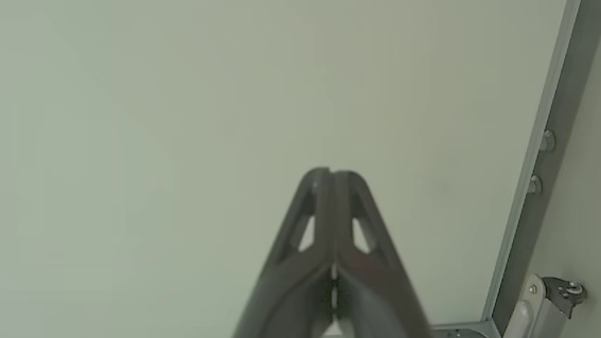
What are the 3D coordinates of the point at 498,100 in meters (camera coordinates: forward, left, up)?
(0.763, -0.295, 0.102)

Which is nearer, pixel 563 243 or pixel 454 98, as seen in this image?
pixel 454 98

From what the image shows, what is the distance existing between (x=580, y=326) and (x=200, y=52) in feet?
2.36

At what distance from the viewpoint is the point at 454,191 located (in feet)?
2.80

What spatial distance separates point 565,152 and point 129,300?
0.78 metres

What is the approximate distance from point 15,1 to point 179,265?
474 mm

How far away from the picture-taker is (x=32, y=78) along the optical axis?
0.70 m

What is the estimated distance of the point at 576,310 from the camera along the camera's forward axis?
84.3 centimetres

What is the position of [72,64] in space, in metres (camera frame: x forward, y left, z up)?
(0.693, 0.302, 0.140)

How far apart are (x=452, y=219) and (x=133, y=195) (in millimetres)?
521

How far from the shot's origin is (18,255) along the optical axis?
0.86 meters

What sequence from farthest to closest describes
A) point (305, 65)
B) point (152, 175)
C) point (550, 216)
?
point (550, 216) → point (152, 175) → point (305, 65)

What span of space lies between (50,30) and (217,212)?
1.179ft

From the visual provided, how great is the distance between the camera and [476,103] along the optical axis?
765mm

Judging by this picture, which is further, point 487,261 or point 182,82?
point 487,261

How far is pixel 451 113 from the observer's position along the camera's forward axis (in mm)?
772

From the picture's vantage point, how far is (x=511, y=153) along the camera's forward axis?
2.681 ft

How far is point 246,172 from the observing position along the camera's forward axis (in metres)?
0.81

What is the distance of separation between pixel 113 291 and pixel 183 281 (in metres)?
0.12

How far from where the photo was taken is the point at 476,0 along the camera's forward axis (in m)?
0.68

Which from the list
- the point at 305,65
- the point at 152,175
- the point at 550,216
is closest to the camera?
the point at 305,65

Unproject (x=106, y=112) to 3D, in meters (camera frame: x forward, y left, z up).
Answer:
(0.734, 0.270, 0.079)

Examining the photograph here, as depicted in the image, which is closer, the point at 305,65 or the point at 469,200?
the point at 305,65
